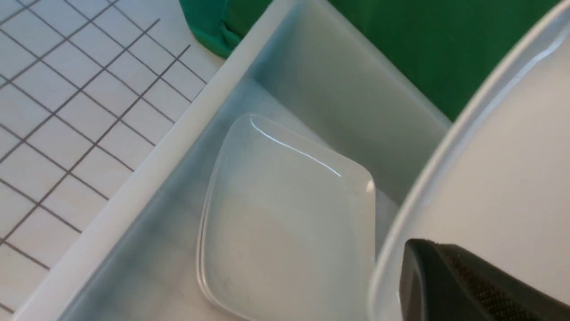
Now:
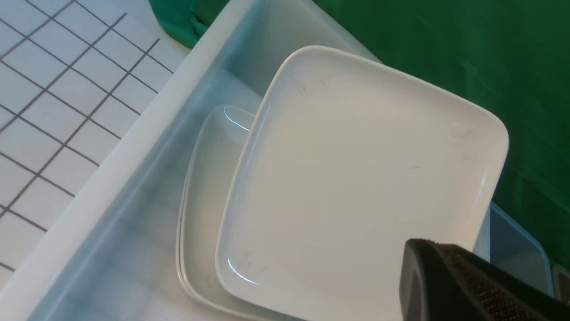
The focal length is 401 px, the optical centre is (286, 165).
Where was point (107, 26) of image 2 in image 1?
[141, 31]
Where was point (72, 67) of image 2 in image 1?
[106, 68]
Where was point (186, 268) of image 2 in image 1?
[205, 272]
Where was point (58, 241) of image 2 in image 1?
[93, 242]
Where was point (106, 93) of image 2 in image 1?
[137, 96]
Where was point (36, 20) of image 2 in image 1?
[76, 22]
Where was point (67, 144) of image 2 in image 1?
[98, 144]
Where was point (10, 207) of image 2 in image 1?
[42, 203]
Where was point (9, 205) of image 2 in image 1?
[40, 200]
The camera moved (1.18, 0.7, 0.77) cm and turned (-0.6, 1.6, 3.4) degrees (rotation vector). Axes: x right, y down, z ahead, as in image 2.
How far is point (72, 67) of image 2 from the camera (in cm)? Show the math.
Match in image 1: (106, 68)
Lens distortion: small
With the camera's turn undone = (106, 68) rotated by (0.6, -1.6, -3.4) degrees = (86, 74)
Parallax in x = 86 − 72 = 14 px
Pixels from centre = 86 − 286 = -200 px
Depth = (focal length × move right − pixels from centre × move ahead) ÷ parallax = (401 × 1.18 − (-200) × 0.77) ÷ 14 = (473.18 − (-154)) ÷ 14 = 627.18 ÷ 14 = 44.8 cm
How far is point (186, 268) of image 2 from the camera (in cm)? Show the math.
Match in image 1: (205, 272)
Lens distortion: small
With the camera's turn undone = (205, 272) rotated by (0.6, -1.6, -3.4) degrees = (200, 273)
Parallax in x = 200 − 186 = 14 px
Pixels from centre = 200 − 286 = -86 px
Depth = (focal length × move right − pixels from centre × move ahead) ÷ parallax = (401 × 1.18 − (-86) × 0.77) ÷ 14 = (473.18 − (-66.22)) ÷ 14 = 539.4 ÷ 14 = 38.5 cm
